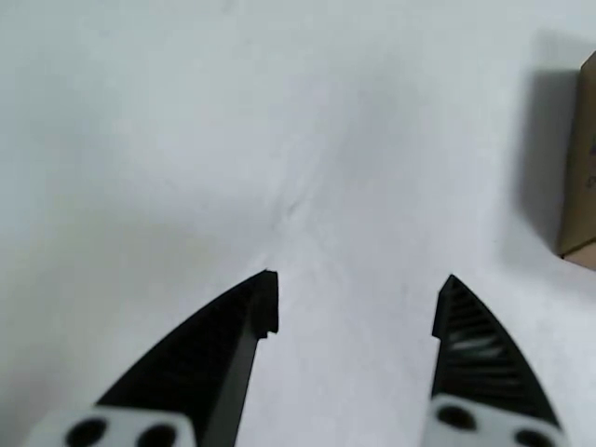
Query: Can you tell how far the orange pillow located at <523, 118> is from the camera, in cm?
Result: I can't see the orange pillow here.
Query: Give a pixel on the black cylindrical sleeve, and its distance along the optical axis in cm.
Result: The camera can't see the black cylindrical sleeve from here.
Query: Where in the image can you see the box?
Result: <582, 168>
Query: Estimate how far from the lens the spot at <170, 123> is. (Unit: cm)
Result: Roughly 23.6 centimetres from the viewpoint.
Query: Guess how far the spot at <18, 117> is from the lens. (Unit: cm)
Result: About 22.7 centimetres from the camera.
